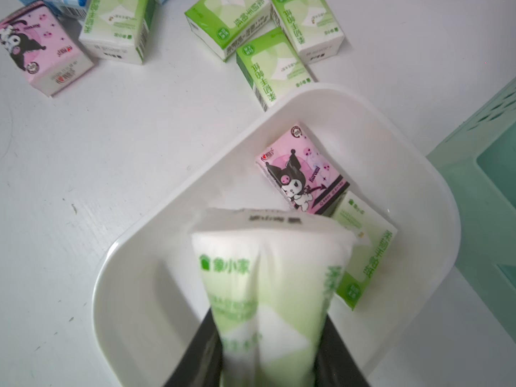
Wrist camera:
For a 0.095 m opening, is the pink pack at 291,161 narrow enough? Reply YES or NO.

YES

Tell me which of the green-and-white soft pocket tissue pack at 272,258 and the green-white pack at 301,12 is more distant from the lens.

green-white pack

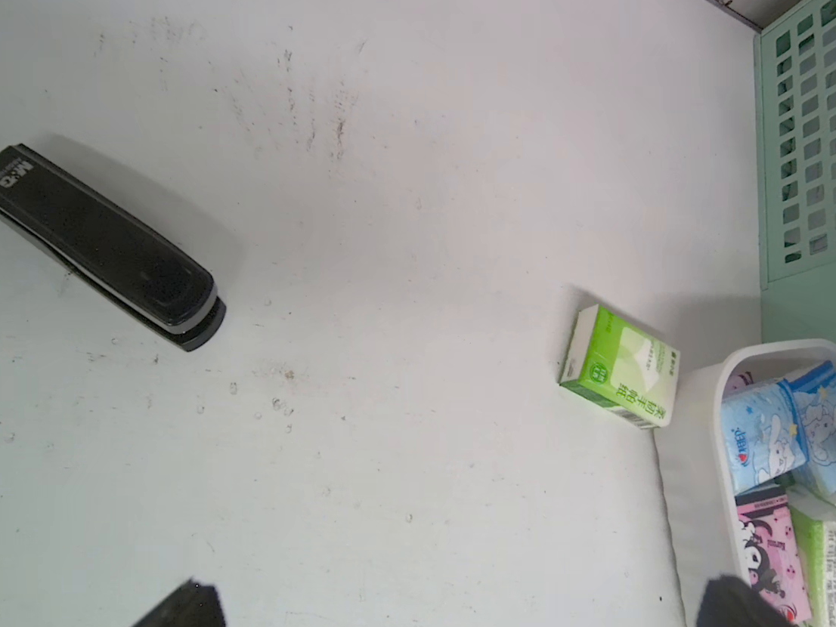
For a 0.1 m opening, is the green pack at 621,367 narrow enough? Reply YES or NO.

YES

